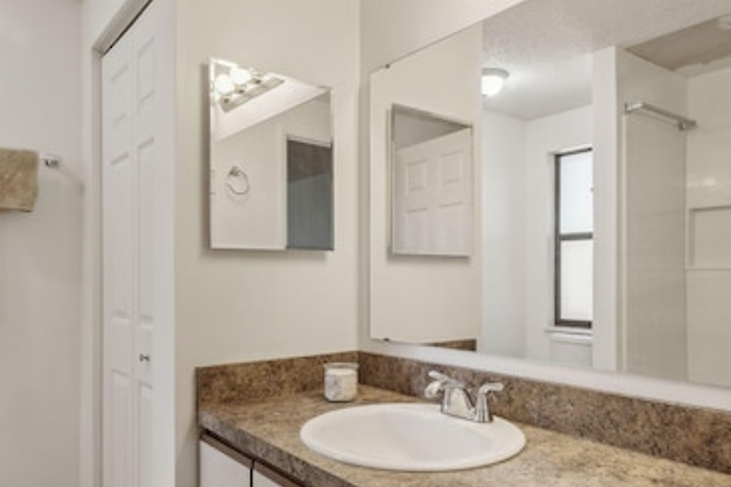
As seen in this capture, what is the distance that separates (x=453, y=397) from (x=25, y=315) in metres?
1.88

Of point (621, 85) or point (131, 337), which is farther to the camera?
point (131, 337)

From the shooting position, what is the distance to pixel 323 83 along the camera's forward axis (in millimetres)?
1835

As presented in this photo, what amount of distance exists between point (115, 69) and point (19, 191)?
62cm

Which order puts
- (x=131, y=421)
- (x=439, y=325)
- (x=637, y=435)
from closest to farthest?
(x=637, y=435), (x=439, y=325), (x=131, y=421)

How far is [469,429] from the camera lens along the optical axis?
1.27 meters

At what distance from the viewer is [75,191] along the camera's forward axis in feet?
7.94

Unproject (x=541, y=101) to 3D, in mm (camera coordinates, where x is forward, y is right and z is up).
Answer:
(1389, 434, 345)

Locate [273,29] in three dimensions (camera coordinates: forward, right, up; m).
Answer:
(1.73, -0.28, 0.64)

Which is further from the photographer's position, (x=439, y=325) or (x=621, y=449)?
(x=439, y=325)

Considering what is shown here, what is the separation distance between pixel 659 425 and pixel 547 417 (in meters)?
0.26

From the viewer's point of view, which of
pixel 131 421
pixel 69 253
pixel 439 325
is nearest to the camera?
pixel 439 325

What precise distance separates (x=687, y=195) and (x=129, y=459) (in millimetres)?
1963

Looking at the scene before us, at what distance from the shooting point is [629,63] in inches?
48.4

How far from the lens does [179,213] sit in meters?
1.51

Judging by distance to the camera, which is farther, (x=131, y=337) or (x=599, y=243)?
(x=131, y=337)

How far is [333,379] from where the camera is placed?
1.55 meters

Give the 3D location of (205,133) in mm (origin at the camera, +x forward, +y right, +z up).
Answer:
(1566, -448, 302)

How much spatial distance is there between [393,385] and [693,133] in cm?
106

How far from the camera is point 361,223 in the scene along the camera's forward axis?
187cm

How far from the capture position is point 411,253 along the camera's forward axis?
1.73 meters

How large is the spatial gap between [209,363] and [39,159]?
1398mm

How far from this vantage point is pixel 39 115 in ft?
7.78
